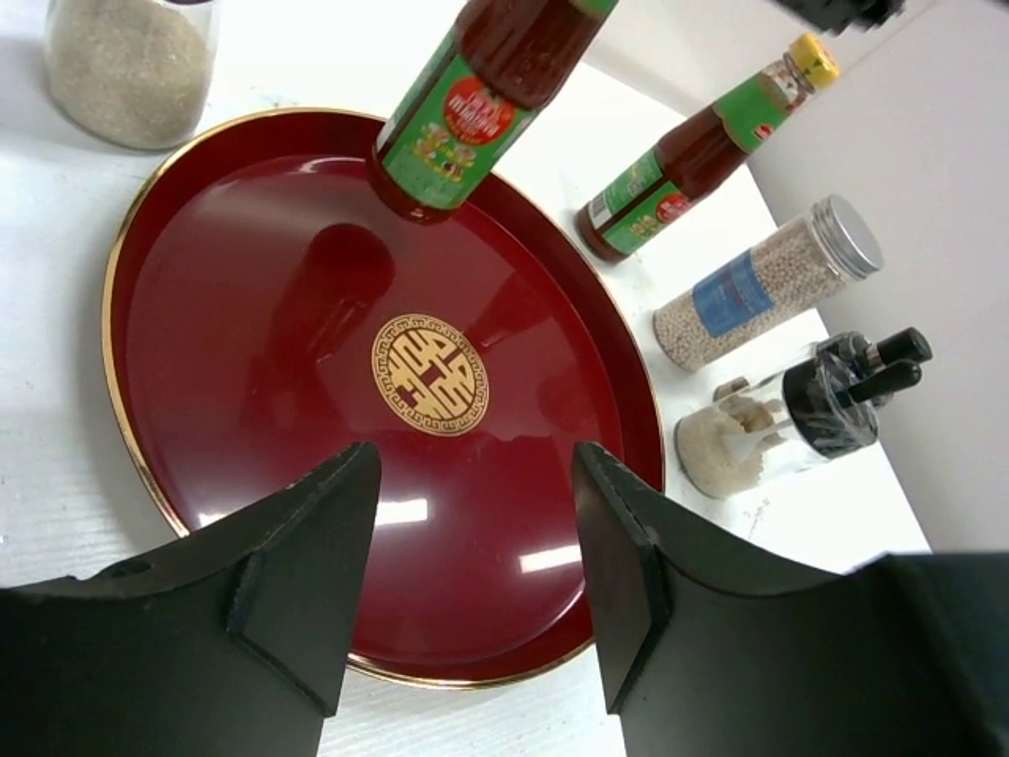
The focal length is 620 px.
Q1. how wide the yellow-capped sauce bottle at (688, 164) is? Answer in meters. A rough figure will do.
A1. about 0.05 m

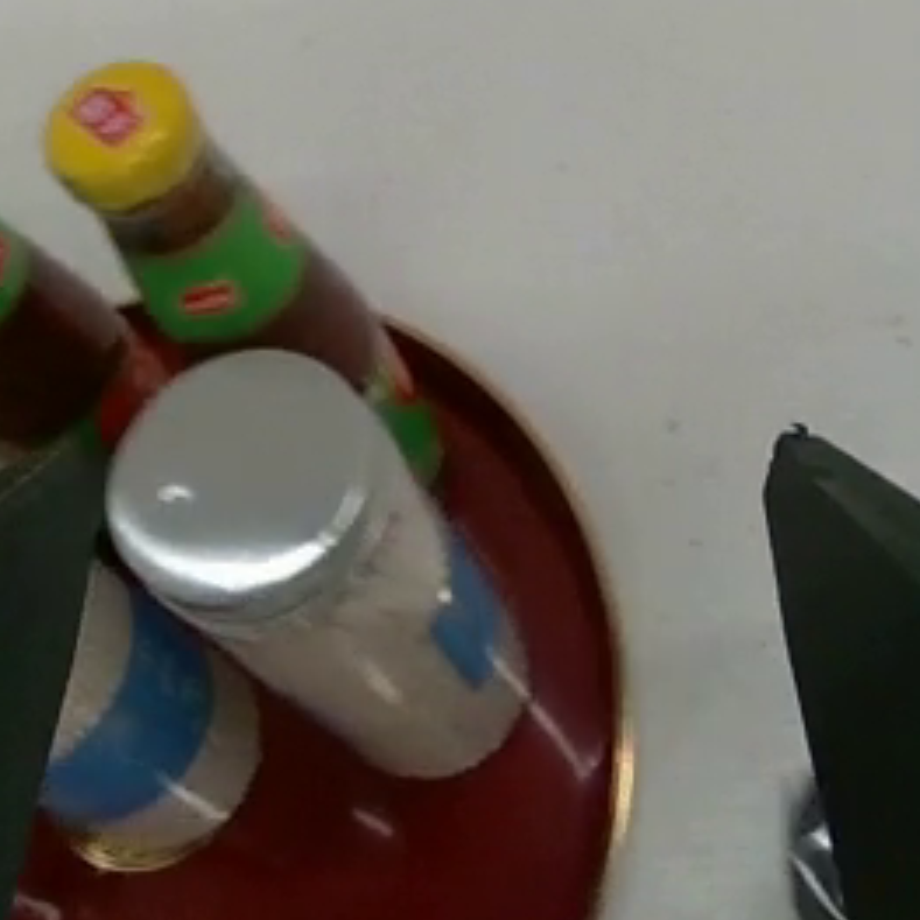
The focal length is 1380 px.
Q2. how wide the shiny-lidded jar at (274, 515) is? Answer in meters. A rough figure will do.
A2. about 0.05 m

